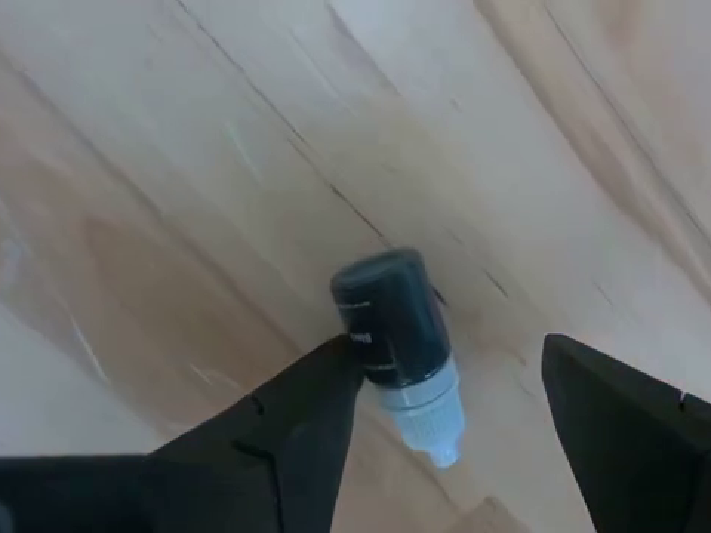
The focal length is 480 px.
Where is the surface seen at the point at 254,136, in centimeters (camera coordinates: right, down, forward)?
(-1.8, -2.4, 9.0)

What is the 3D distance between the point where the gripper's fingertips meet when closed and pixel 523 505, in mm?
45

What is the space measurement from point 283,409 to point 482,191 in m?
0.057

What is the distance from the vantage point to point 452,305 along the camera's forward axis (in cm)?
10.1

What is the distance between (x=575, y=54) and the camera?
91 mm

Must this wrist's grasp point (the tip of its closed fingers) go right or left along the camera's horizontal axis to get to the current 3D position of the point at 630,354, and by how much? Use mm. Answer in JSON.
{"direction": "right", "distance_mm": 43}

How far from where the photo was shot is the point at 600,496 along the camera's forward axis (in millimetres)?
77

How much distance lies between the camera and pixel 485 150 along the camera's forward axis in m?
0.094

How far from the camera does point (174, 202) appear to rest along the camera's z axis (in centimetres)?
9.2

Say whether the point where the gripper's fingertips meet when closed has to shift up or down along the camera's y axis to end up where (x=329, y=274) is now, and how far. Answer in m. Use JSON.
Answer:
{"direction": "up", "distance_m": 0.018}

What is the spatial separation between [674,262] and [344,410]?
8.1 centimetres

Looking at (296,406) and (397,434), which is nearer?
(296,406)

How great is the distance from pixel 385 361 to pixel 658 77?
81 mm

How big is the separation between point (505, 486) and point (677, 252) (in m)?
0.068

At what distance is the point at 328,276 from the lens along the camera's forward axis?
0.319 ft

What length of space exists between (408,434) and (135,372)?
5.6cm

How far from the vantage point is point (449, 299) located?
0.100 meters

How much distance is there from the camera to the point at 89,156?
0.292 ft

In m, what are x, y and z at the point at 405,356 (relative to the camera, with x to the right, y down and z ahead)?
(0.010, 0.017, 0.091)

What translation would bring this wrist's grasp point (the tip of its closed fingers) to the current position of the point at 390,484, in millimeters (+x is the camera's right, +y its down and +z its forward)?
(-13, 31, 2)

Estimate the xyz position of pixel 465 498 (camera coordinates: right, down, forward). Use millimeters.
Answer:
(26, 55, 112)

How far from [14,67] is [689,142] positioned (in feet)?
0.424

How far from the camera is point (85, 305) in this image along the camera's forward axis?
0.311 ft

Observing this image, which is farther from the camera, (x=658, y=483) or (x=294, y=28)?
(x=294, y=28)
